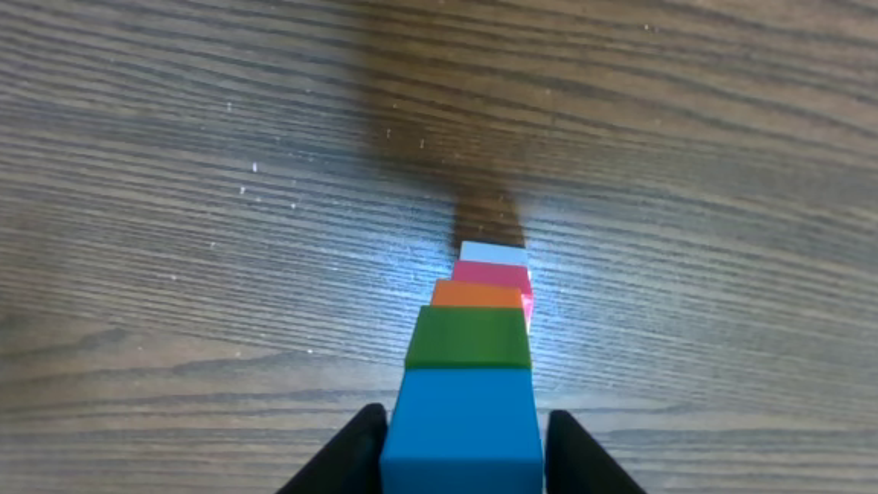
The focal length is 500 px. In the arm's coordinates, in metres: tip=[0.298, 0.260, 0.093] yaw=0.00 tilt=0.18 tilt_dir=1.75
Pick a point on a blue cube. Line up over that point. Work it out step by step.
Blue cube: at (462, 473)
Going straight down, the gripper lands at: (465, 432)
Gap right in the picture: about 0.000 m
Gap up in the picture: about 0.003 m
Picture right, in the arm's axes = (cos(yaw), sin(yaw)) = (cos(0.00), sin(0.00)) = (1.000, 0.000)
Picture up, in the arm's axes = (-sin(yaw), cos(yaw)) = (0.000, 1.000)
Move = gap right * picture right + gap up * picture up = 0.000 * (1.000, 0.000) + 0.003 * (0.000, 1.000) = (0.000, 0.003) m
Goal = tip + move = (0.298, 0.260) + (0.000, 0.003) = (0.298, 0.263) m
Distance to move = sqrt(0.000^2 + 0.003^2) = 0.003 m
Already lined up (within 0.02 m)? 0.003 < 0.02, so yes
